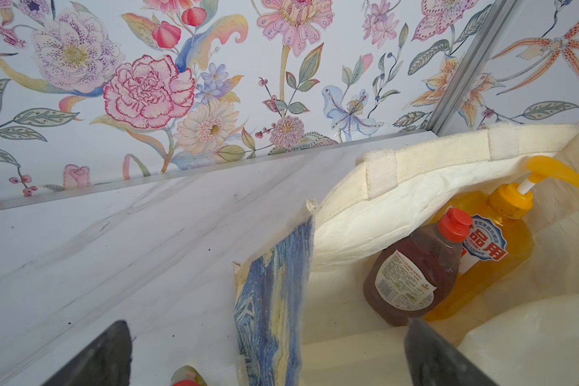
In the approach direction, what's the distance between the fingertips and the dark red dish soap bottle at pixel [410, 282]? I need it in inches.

7.6 in

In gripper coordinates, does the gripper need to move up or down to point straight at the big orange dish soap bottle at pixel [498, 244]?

down

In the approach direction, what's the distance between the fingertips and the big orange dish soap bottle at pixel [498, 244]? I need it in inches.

6.8 in

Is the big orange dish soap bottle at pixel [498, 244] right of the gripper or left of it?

right

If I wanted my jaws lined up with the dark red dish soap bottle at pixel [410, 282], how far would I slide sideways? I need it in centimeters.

17.5 cm right

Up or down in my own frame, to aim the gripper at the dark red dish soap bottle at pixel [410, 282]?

down

